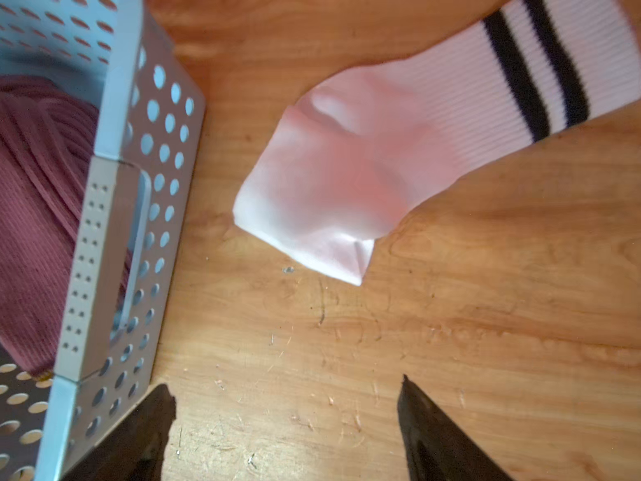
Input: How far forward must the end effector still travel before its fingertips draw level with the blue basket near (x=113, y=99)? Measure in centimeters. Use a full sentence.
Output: The approach depth from the fingertips to the blue basket near (x=113, y=99) is about 4.9 cm.
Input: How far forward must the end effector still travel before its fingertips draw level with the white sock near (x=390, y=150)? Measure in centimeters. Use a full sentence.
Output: The approach depth from the fingertips to the white sock near (x=390, y=150) is about 9.6 cm.
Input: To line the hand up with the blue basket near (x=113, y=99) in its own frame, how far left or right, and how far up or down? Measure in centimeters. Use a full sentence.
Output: The alignment correction needed for the blue basket near (x=113, y=99) in the end effector's frame is 6.4 cm to the left and 8.6 cm up.
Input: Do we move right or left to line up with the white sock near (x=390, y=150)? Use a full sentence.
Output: Compared with the jaws, the white sock near (x=390, y=150) is off to the right.
